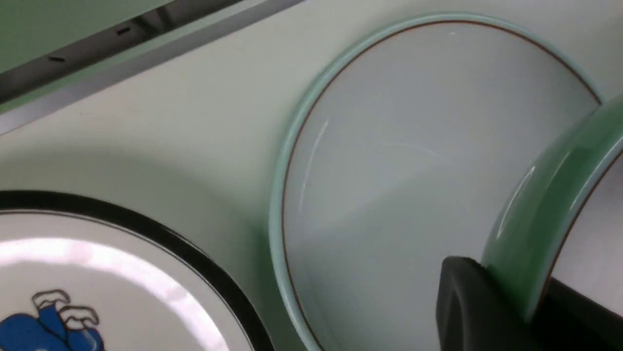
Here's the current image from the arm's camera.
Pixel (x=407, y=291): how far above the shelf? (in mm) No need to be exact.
approximately 0mm
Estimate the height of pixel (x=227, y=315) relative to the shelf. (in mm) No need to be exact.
approximately 21mm
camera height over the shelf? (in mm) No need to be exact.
approximately 197mm
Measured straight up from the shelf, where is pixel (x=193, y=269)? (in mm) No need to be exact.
approximately 23mm
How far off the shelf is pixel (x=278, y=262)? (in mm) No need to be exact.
approximately 16mm
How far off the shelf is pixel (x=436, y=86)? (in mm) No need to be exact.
approximately 0mm
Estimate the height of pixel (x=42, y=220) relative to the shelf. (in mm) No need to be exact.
approximately 23mm
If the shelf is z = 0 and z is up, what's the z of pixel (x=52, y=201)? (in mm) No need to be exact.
approximately 20mm
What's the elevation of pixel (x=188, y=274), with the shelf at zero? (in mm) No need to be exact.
approximately 22mm
